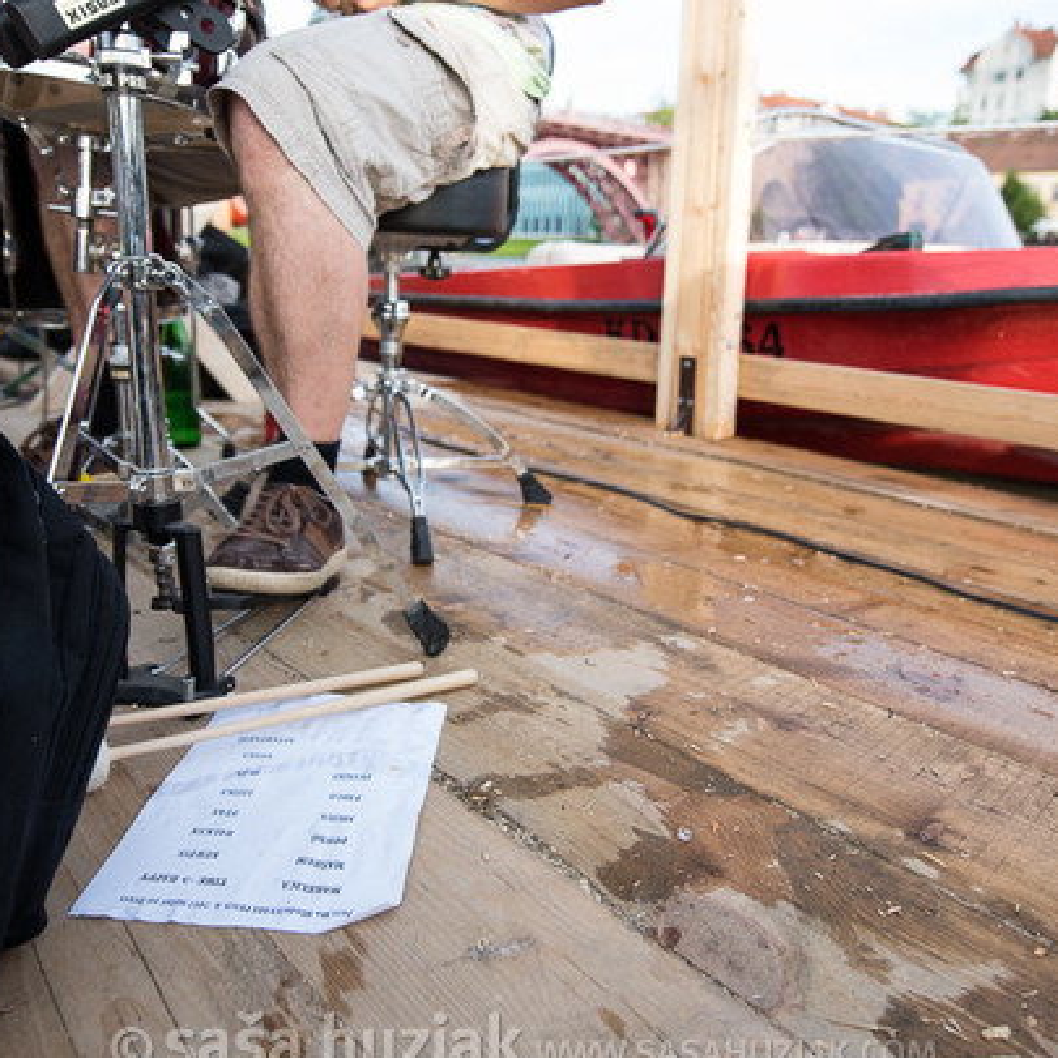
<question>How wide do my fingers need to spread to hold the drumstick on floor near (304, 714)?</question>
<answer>Measured across, the drumstick on floor near (304, 714) comes to 12 millimetres.</answer>
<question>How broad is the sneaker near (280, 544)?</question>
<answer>Edge to edge, the sneaker near (280, 544) spans 131 millimetres.</answer>
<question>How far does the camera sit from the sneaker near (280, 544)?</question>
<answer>In camera coordinates, the sneaker near (280, 544) has a depth of 1166 millimetres.</answer>
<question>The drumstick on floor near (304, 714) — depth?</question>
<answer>The drumstick on floor near (304, 714) is at a depth of 904 millimetres.</answer>
